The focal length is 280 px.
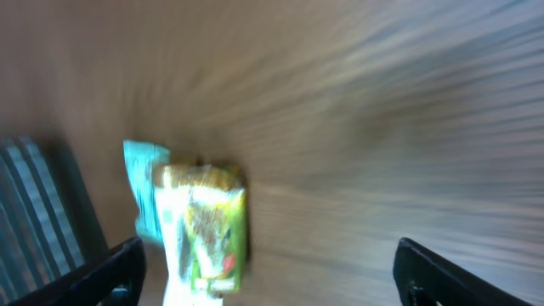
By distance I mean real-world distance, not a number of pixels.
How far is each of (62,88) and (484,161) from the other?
54.3 centimetres

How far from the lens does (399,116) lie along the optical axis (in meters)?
0.193

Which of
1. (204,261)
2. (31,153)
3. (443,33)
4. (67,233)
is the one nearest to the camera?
(443,33)

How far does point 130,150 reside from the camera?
34.8cm

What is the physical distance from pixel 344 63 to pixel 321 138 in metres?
0.061

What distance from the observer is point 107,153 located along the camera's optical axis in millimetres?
415

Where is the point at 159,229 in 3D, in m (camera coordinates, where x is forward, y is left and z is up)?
(0.340, 0.136, -0.097)

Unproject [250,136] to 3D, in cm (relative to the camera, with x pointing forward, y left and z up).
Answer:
(26.6, 1.8, 1.5)

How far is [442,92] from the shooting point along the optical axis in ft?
0.578

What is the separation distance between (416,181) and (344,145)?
5.8 centimetres

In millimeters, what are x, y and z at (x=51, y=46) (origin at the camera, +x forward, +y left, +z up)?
(418, 334, 161)

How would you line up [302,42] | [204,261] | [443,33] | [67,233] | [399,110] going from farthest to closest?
[67,233] → [204,261] → [302,42] → [399,110] → [443,33]

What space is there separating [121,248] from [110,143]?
0.374m

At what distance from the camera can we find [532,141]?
0.524ft

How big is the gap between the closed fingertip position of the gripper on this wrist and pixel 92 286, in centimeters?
5.1

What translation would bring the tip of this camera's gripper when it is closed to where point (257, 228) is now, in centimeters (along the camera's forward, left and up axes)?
(19.9, 1.2, -4.7)

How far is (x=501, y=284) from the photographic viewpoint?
189mm

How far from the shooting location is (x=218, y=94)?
273 millimetres

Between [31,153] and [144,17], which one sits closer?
[144,17]

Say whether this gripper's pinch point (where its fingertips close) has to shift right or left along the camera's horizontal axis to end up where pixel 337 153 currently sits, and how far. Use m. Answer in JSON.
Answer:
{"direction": "right", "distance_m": 0.056}

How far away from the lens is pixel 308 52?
21.5 centimetres

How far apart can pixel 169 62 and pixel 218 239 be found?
192 millimetres

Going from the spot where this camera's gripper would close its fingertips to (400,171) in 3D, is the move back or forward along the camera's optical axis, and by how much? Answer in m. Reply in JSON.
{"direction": "forward", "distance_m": 0.108}

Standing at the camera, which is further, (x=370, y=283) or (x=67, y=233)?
(x=67, y=233)

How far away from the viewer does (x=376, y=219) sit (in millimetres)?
223

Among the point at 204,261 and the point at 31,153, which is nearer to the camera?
the point at 204,261

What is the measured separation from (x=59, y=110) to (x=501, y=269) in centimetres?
59.7
